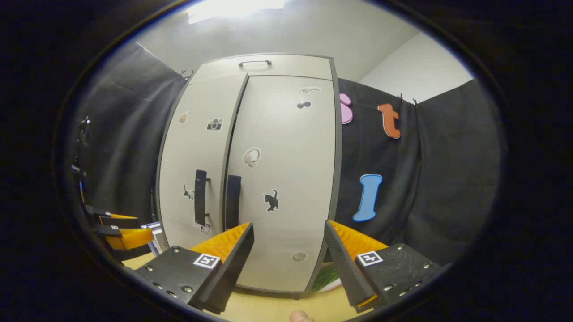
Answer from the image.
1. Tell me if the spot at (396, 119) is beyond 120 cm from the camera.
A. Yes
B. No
B. No
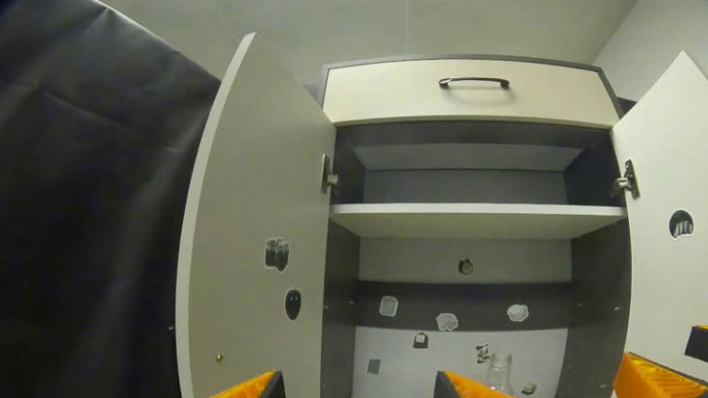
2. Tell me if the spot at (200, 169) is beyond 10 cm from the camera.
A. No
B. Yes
B. Yes
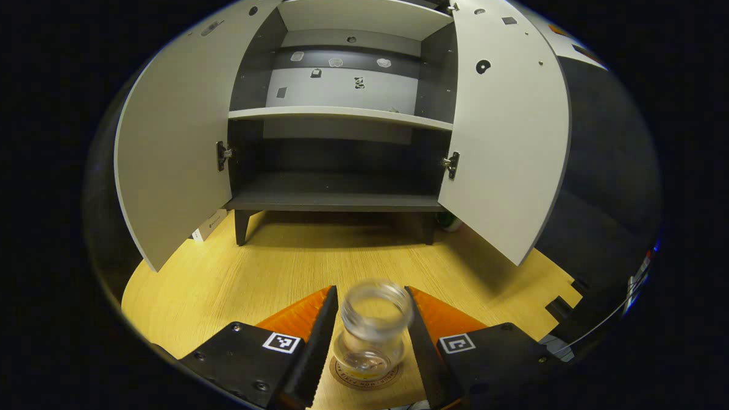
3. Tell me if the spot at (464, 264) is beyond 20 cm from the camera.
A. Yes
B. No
A. Yes
